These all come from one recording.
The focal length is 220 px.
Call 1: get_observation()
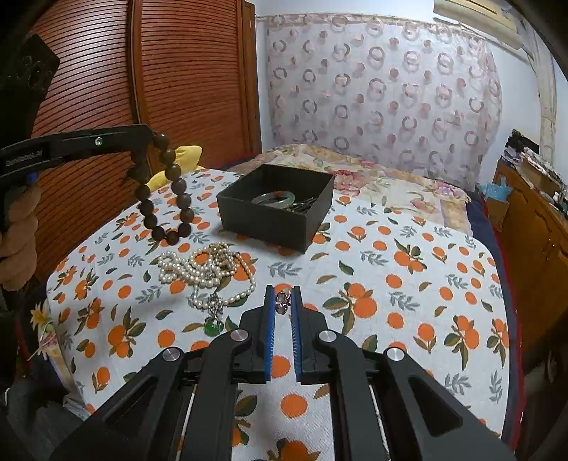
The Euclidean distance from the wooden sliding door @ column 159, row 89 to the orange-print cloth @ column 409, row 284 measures 107.5 cm.
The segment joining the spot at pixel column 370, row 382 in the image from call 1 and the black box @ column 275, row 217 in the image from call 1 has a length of 21.0 cm.
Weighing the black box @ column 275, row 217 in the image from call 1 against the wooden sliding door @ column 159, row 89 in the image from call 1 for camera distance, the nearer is the black box.
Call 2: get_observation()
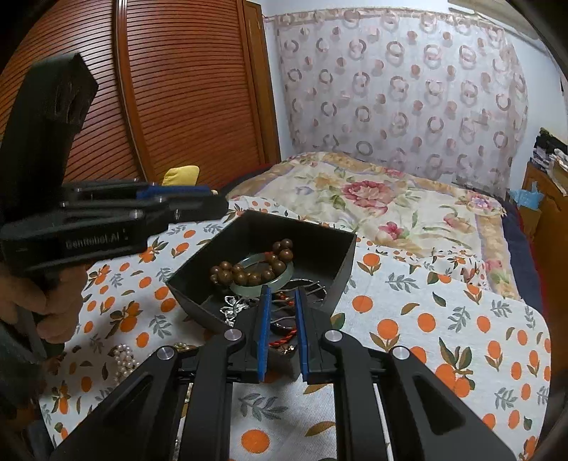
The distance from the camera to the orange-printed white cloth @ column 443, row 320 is 16.2 cm.
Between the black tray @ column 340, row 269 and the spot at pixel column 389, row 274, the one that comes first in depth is the black tray @ column 340, row 269.
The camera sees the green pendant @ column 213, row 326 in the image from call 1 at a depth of 19.5 cm.
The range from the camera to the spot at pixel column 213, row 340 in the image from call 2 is 7.3 cm.
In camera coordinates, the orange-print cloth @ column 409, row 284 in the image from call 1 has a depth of 22.4 cm.
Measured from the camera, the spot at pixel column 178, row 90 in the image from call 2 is 69.0 cm away.
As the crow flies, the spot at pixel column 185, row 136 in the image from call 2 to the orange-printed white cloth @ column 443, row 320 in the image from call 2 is 101.7 cm.
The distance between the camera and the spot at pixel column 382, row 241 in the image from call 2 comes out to 67.1 cm.
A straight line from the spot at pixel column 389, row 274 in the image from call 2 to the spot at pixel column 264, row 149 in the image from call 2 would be 124.1 cm long.
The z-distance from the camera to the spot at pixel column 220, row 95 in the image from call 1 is 99.3 cm.
